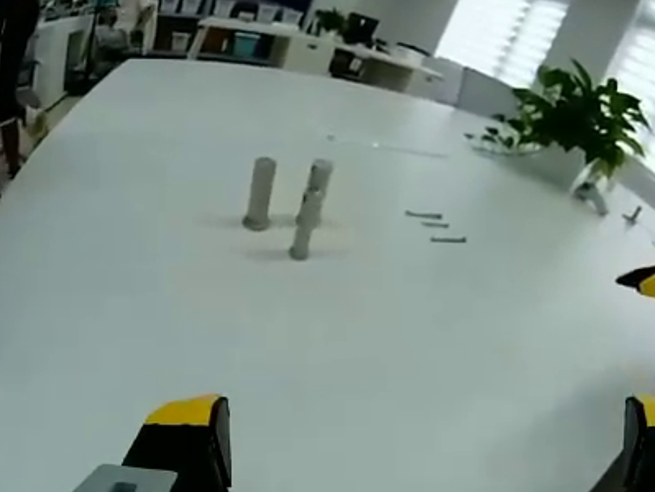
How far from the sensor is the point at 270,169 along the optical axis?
0.295 metres

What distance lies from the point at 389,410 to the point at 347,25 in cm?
361.3

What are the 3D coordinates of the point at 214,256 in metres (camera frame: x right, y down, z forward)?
(-0.096, 0.008, 0.281)

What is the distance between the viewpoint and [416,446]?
18.2 cm

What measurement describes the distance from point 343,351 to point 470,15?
445.3 centimetres

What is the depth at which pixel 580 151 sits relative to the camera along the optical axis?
0.705 metres

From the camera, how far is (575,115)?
2.336 feet

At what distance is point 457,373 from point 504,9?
407.9 cm

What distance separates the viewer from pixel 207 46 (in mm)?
4160

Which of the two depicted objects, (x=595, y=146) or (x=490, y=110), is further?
(x=490, y=110)

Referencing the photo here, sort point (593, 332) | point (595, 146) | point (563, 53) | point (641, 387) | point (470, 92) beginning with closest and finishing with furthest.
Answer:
point (641, 387)
point (593, 332)
point (595, 146)
point (470, 92)
point (563, 53)

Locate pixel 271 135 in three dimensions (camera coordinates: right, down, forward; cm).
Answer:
(-9.3, -16.9, 52.3)

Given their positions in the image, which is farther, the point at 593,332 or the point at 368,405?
the point at 593,332

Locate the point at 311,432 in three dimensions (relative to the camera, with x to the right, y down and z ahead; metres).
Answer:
(-0.015, 0.106, 0.181)

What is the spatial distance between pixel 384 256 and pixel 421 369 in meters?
0.131

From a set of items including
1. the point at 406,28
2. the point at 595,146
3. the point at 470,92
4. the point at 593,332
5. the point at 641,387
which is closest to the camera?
the point at 641,387

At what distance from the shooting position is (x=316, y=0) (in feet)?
14.099

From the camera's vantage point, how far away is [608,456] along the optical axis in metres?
0.172

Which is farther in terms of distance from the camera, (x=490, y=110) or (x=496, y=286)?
(x=490, y=110)

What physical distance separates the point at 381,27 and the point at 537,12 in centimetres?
303.2

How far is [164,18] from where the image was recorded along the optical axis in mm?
3805

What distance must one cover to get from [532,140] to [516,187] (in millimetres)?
207

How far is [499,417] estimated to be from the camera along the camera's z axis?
20.5cm
